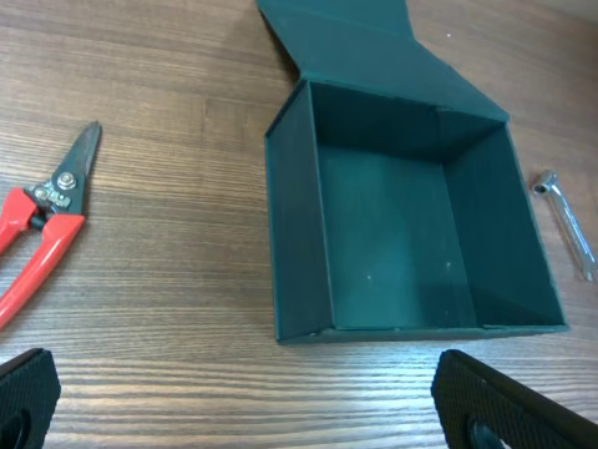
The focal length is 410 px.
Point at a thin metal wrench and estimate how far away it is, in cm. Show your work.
Position in the image: (548, 188)
Endpoints: (541, 174), (596, 280)
Apparent size = √((596 - 541)² + (280 - 174)²) = 119 px
Physical size ≈ 12.7 cm
Distance from the camera = focal length × physical size / apparent size = 410 × 12.7 / 119 = 43.8 cm
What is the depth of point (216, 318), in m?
0.291
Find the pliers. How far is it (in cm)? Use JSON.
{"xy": [44, 206], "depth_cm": 27.0}
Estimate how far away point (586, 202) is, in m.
0.474
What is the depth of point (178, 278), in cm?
29.3
